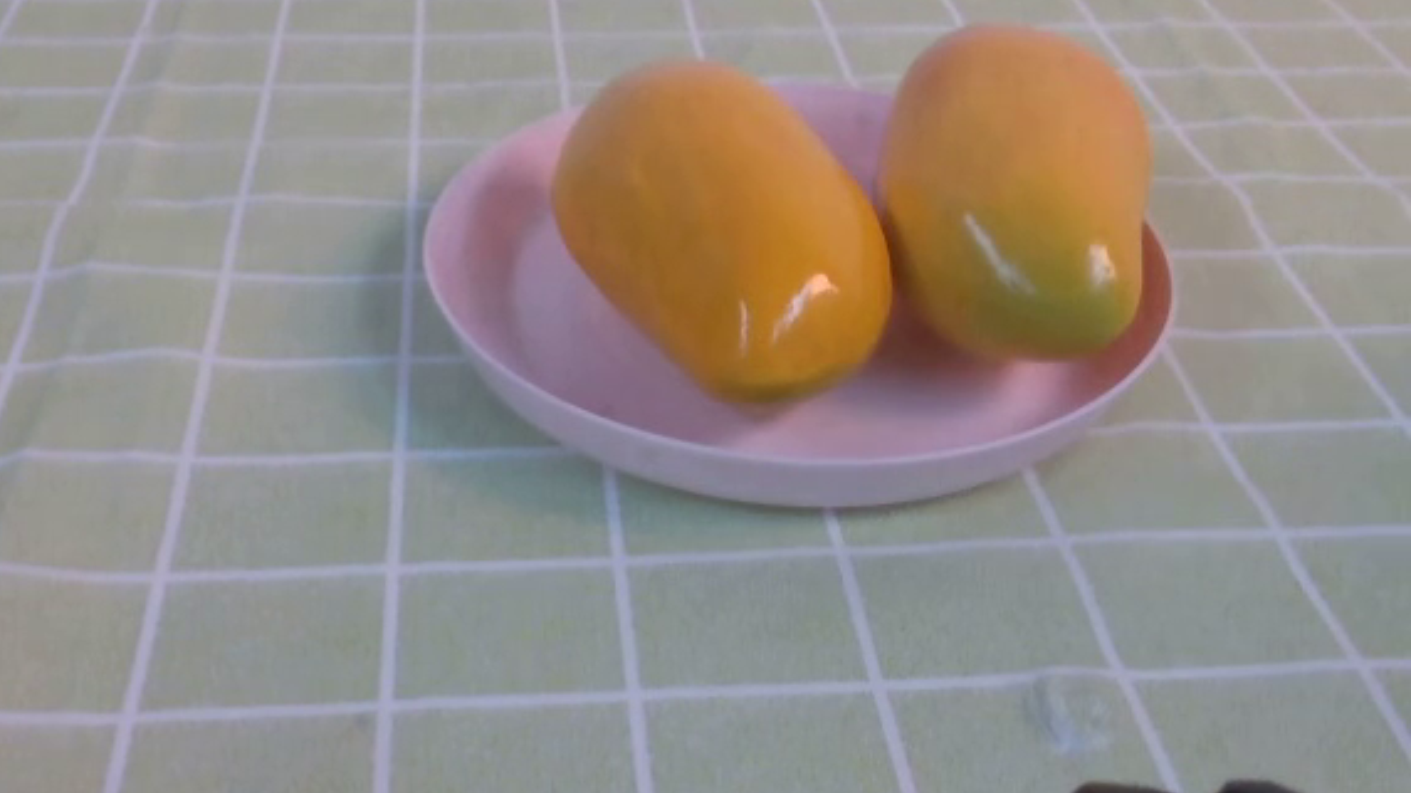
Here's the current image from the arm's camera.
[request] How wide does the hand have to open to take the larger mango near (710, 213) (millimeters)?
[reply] 62 mm
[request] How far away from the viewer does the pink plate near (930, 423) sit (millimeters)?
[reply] 354 mm
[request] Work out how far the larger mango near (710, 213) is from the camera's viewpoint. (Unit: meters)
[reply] 0.330 m
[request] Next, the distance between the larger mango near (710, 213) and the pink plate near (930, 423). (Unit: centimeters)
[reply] 7.3 cm
